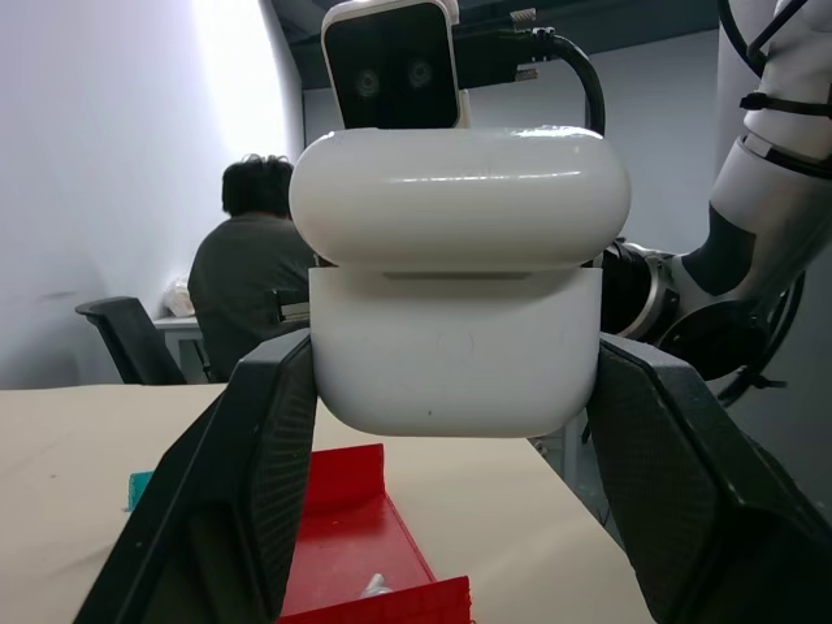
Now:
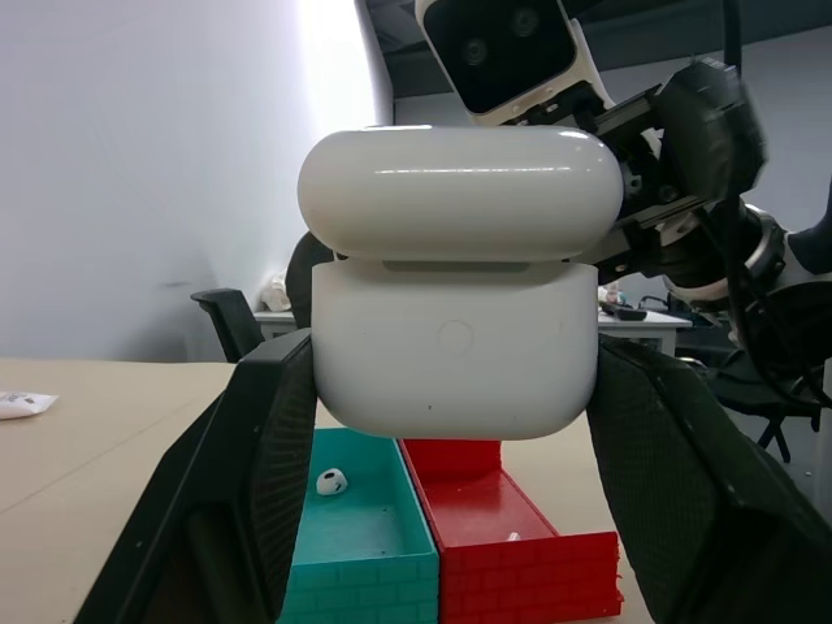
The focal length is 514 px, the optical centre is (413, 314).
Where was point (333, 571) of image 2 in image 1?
out of view
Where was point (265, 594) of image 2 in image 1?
on the gripper
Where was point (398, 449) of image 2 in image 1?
hidden
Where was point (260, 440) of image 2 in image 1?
on the gripper
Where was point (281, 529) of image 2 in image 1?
on the gripper
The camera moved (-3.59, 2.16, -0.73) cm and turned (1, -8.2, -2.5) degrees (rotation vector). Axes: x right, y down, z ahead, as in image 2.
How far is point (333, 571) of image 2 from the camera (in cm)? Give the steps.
Match in image 1: out of view, so can't triangulate
Depth ≈ 17.6 cm
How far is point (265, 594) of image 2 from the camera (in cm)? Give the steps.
Match in image 1: it moves with the camera, so can't triangulate
Depth ≈ 6.6 cm
